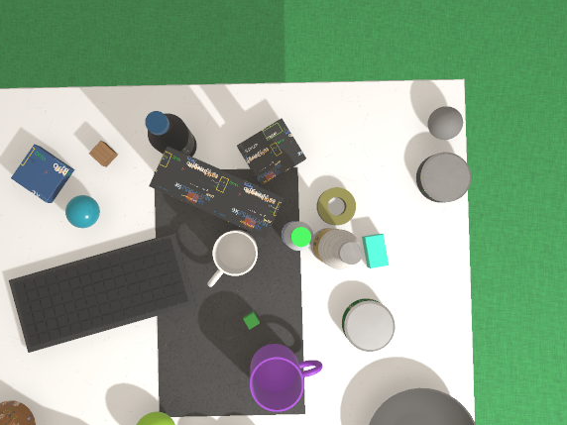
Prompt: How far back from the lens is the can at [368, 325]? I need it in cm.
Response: about 92.1 cm

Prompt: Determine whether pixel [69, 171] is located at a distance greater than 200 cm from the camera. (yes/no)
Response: no

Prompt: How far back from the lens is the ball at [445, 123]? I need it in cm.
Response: about 91.3 cm

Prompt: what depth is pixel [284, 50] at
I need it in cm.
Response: about 155.8 cm

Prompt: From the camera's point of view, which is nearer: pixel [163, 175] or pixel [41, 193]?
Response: pixel [163, 175]

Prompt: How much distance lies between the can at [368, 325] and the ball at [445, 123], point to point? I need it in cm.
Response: about 36.0 cm

